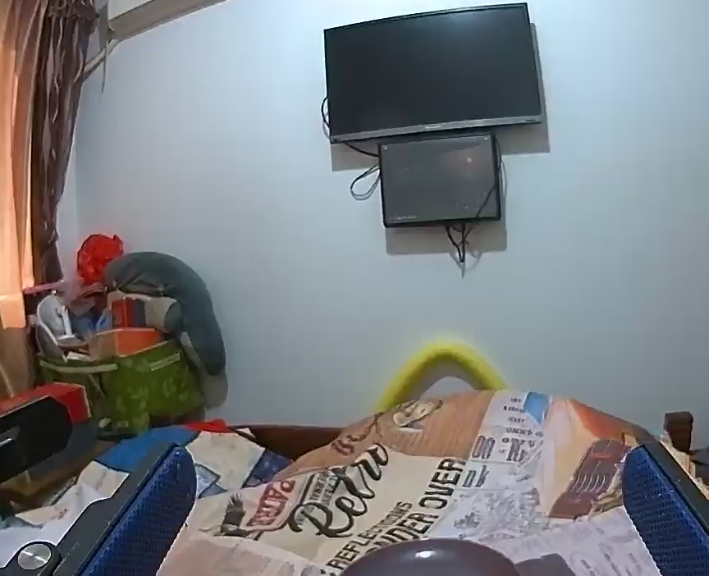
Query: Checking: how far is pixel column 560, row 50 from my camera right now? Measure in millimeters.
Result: about 1519 millimeters
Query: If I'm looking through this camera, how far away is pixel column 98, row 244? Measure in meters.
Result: about 2.075 meters
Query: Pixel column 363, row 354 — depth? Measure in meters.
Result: about 1.849 meters
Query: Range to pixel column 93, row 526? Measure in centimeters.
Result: about 8.6 centimeters
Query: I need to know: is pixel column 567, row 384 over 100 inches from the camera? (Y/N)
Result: N
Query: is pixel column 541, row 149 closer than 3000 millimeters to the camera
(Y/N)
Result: Y
